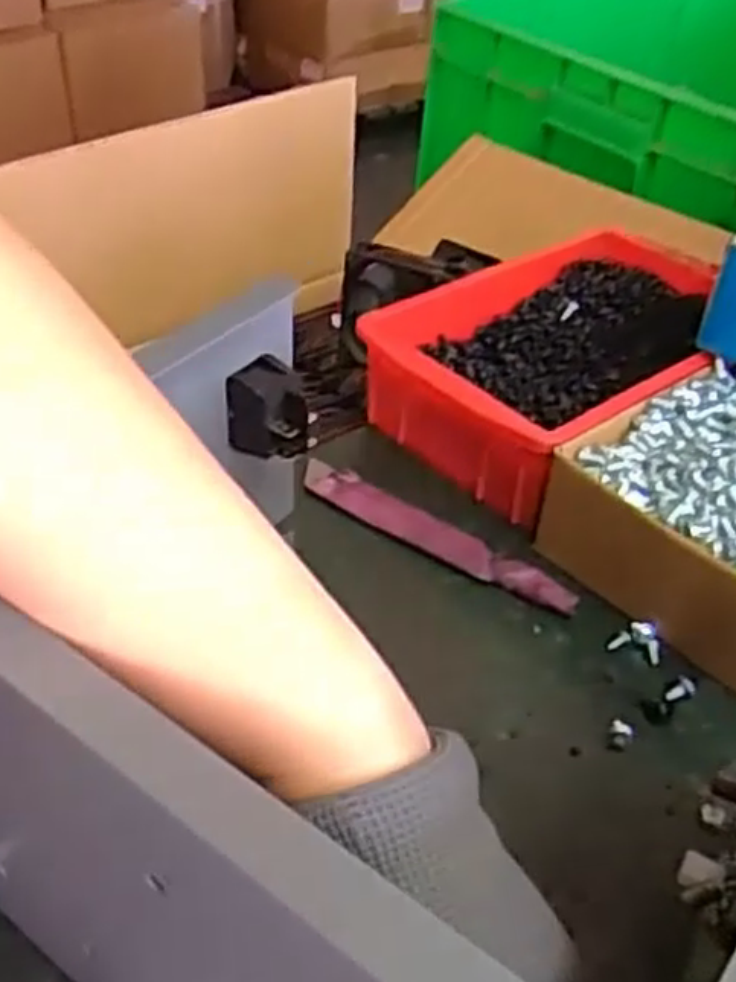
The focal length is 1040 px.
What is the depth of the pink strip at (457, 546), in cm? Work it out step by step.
Endpoints: (306, 470), (575, 609)
True size ≈ 13.7 cm
Apparent size = √((575 - 306)² + (609 - 470)²) = 303 px
Distance from the camera = focal length · true size / apparent size = 1040 · 13.7 / 303 = 47.0 cm
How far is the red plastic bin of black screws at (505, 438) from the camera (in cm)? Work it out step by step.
Endpoints: (418, 457), (651, 242)
True size ≈ 16.3 cm
Apparent size = √((651 - 418)² + (457 - 242)²) = 317 px
Distance from the camera = focal length · true size / apparent size = 1040 · 16.3 / 317 = 53.5 cm
